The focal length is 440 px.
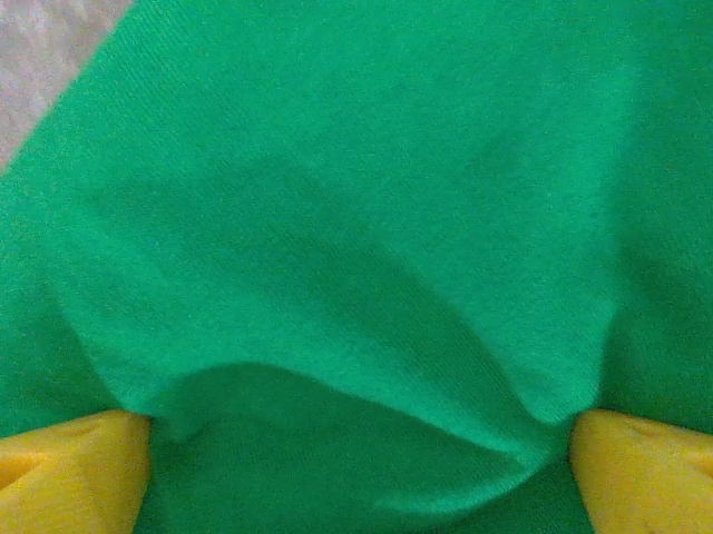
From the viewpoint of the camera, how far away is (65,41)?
10.1 cm

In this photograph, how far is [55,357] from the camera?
0.091 meters

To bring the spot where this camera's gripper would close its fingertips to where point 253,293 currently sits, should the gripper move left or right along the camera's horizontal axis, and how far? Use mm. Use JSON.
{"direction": "left", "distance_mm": 22}

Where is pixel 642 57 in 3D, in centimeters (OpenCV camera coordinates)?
(5.4, -3.9, 8.2)

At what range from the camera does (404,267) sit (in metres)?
0.087

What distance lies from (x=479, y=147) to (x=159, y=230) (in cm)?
6.6

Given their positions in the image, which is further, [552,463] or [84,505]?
[552,463]

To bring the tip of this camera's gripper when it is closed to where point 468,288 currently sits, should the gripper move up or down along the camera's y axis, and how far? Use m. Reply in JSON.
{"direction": "up", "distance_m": 0.030}

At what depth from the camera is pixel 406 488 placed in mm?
91

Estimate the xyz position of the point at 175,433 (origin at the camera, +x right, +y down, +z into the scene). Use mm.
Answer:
(-40, 36, 92)

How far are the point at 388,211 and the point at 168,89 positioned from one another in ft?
0.164

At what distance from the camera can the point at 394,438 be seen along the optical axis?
0.299 ft

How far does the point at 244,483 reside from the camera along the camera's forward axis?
93 mm

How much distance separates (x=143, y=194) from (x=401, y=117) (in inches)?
2.13

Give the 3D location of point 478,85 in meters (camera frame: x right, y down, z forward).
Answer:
(0.023, -0.035, 0.085)

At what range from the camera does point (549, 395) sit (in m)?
0.086

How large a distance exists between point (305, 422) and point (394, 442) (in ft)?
0.063

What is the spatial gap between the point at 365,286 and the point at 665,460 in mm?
57

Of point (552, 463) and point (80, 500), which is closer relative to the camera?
point (80, 500)

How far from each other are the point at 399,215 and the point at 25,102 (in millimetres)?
94

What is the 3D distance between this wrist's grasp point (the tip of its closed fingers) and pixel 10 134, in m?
0.108

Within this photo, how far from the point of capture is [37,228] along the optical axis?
8.9 centimetres

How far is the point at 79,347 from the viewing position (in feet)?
0.296

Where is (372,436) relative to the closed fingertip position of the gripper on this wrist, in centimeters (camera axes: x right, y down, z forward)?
(0.2, 0.1, -0.2)

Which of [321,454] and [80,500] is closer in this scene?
[80,500]
